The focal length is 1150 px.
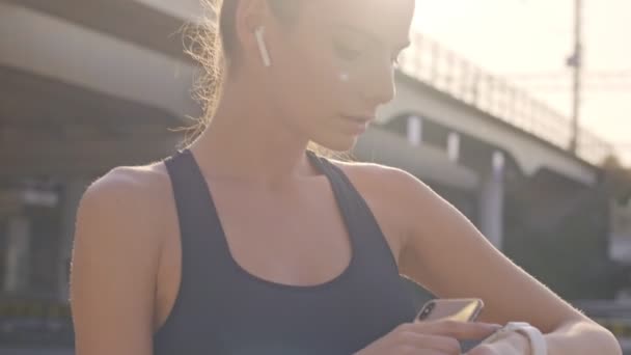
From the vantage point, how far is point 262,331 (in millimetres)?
1977

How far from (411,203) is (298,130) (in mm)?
352

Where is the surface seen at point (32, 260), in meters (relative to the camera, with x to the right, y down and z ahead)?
(-18.63, 5.43, 75.81)

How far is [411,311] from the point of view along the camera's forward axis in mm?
2230

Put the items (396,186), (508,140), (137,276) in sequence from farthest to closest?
(508,140)
(396,186)
(137,276)

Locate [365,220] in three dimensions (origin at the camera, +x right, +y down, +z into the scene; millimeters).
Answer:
(98, 84, 2252)

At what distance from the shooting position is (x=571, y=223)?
59.3 meters

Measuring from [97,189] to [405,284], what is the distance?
2.19 ft

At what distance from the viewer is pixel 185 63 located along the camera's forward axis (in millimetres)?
29125

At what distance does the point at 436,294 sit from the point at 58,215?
3022 inches

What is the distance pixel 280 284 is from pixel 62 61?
2421cm

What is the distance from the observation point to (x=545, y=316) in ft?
7.63

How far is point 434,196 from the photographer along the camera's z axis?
7.80ft

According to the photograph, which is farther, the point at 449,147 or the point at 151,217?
the point at 449,147

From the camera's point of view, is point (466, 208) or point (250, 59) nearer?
point (250, 59)

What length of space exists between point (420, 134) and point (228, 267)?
181ft

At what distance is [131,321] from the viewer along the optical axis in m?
1.90

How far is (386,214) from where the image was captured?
2311 mm

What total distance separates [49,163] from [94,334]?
43.1 meters

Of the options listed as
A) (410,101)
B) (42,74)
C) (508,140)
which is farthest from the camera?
(508,140)

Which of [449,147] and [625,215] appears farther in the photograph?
[625,215]

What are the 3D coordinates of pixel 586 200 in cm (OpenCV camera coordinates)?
(1455, 125, 6169)

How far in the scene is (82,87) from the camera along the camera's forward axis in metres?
26.6
